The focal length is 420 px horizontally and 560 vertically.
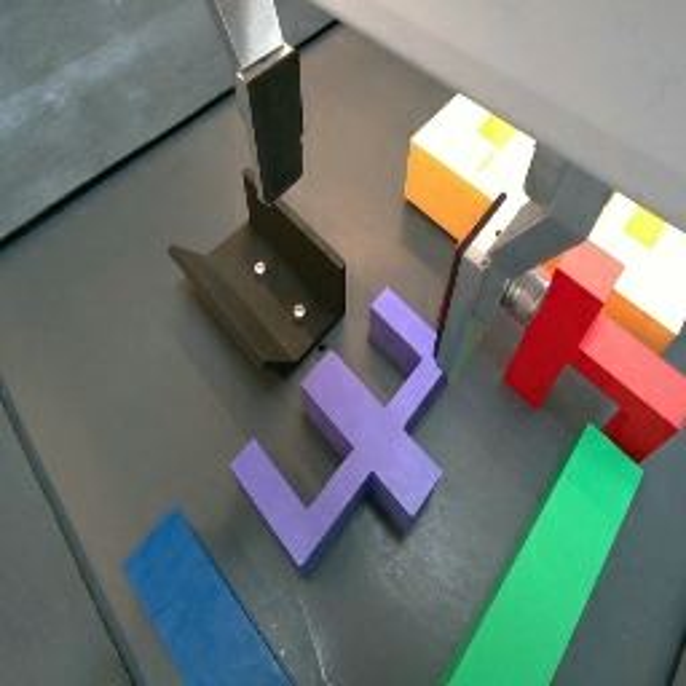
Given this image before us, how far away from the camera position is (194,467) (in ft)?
0.981

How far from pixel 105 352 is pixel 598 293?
355 mm

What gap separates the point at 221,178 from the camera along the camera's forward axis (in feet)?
1.407

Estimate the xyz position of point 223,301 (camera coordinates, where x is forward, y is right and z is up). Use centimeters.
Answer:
(32.2, -8.6, 2.4)

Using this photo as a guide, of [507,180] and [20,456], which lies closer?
[20,456]

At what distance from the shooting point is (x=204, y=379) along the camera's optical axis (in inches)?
12.97

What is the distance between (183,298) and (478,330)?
296mm

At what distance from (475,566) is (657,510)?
133mm

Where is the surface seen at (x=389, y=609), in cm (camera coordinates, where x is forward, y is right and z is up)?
(25.9, 3.4, -12.5)

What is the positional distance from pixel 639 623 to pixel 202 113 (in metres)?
0.520

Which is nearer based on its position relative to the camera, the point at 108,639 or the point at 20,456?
the point at 108,639

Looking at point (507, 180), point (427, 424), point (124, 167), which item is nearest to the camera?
point (427, 424)

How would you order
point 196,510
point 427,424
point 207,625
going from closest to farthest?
1. point 207,625
2. point 196,510
3. point 427,424

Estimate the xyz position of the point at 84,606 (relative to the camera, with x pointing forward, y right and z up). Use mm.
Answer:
(249, -151, -119)

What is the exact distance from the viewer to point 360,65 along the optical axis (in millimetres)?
516

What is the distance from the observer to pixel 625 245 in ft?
1.030

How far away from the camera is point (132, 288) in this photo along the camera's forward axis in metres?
0.368

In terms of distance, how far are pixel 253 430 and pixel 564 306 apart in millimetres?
219

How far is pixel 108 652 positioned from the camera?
239 mm

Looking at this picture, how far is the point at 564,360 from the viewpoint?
275mm

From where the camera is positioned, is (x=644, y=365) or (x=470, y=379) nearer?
(x=644, y=365)

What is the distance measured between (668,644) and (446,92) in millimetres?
438

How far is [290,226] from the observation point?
33.9 cm
